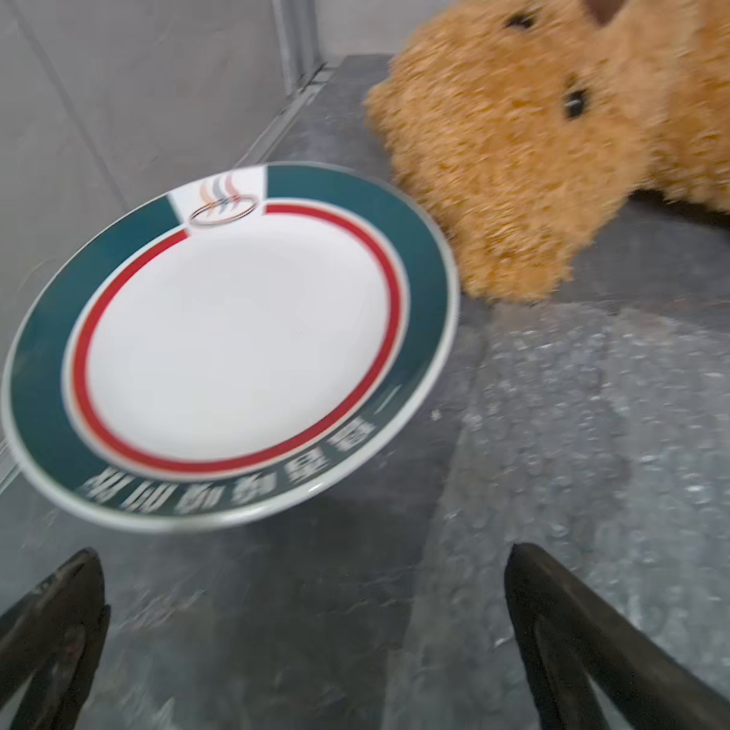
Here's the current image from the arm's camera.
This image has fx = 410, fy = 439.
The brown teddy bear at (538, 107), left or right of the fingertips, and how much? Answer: 9.5 centimeters right
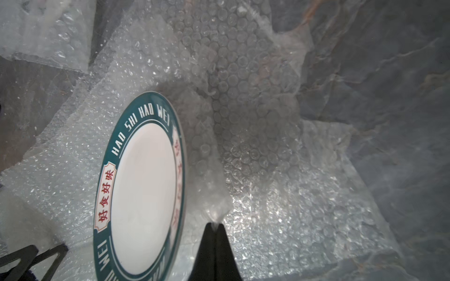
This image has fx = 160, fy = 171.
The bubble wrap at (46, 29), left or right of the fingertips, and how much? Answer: 20.9 centimeters left
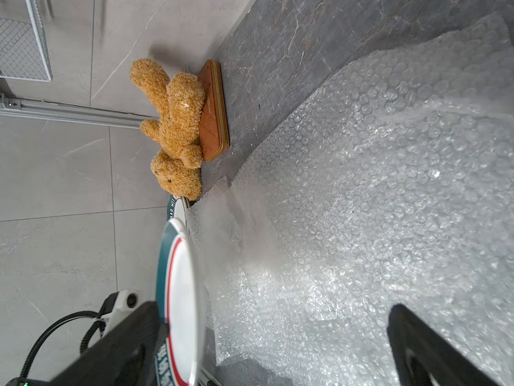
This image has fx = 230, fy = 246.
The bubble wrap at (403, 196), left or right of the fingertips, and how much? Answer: 12.0 centimeters right
